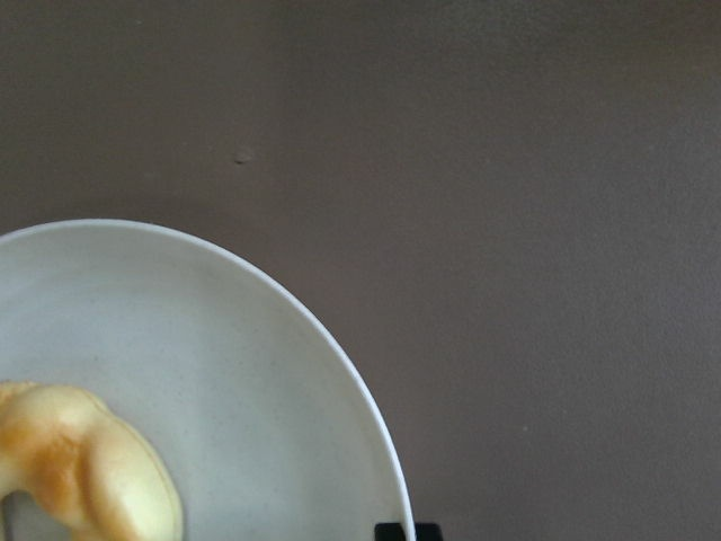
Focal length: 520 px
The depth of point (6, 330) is 163mm.
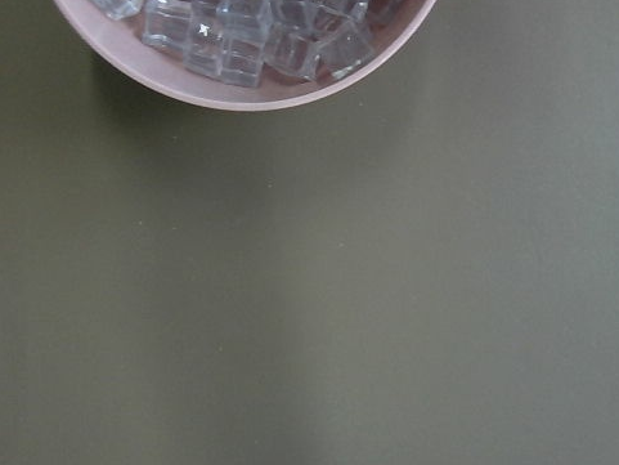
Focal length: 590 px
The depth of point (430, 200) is 364mm.
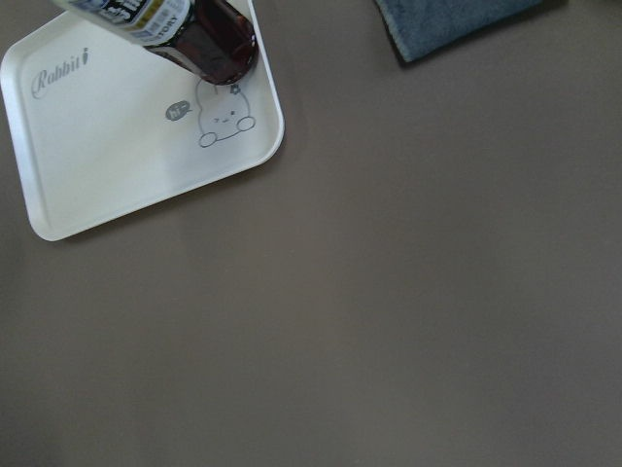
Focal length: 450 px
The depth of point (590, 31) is 310mm.
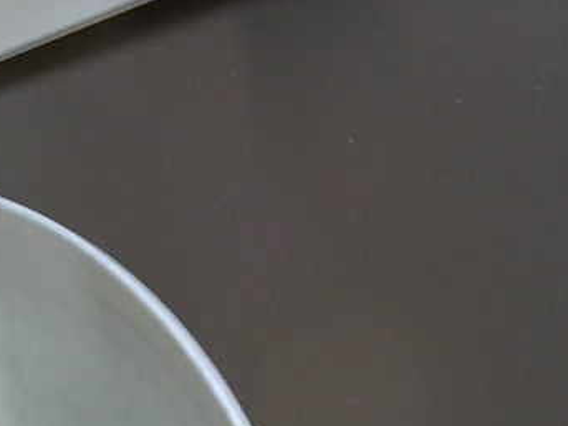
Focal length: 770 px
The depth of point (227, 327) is 309mm.
